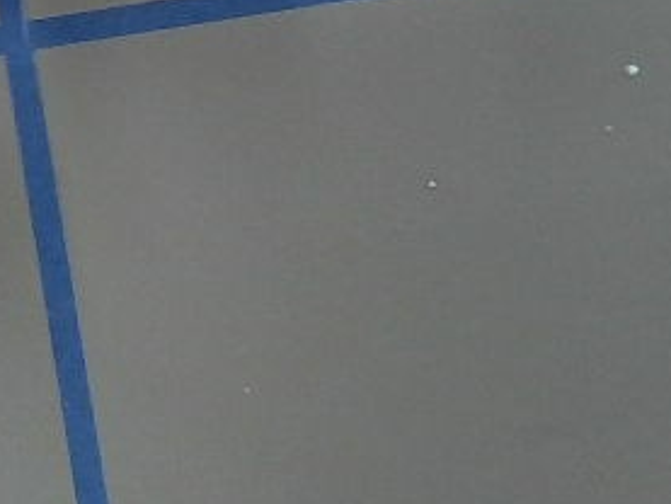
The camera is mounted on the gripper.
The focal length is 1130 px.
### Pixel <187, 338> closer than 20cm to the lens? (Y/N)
N

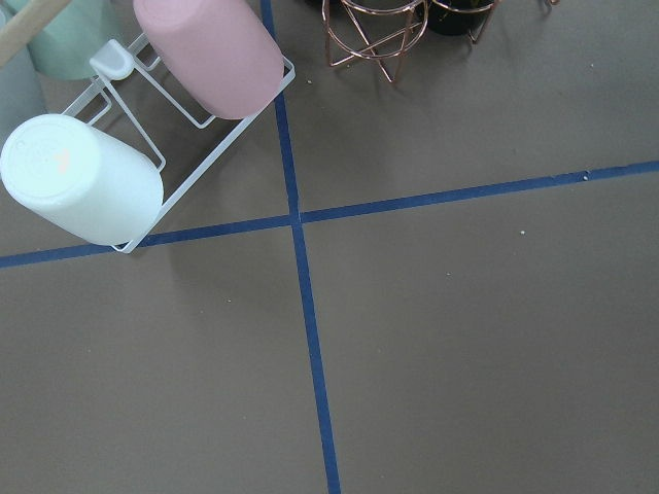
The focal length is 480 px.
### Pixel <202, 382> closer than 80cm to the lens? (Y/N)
Y

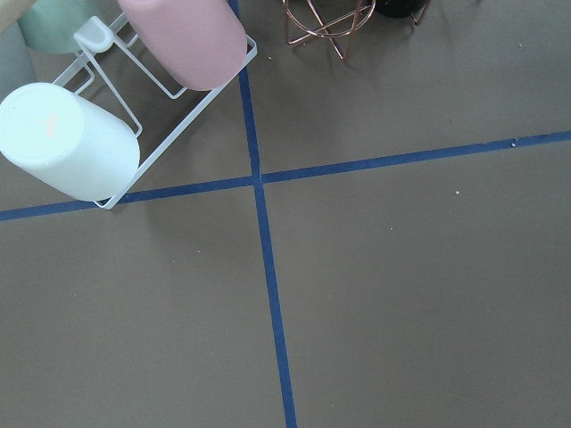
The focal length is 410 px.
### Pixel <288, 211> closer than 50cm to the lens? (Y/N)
Y

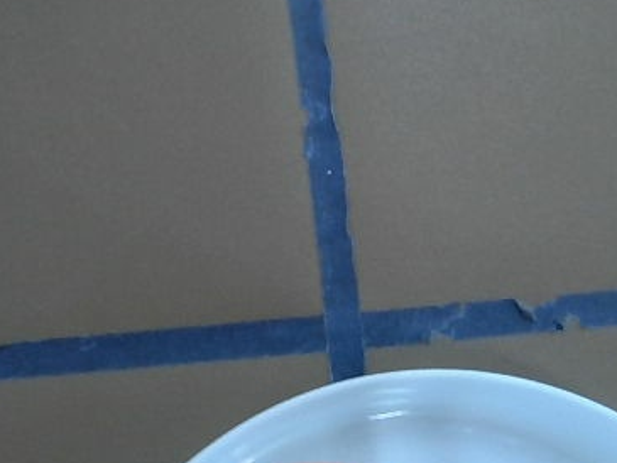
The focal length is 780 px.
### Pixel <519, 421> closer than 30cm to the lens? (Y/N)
Y

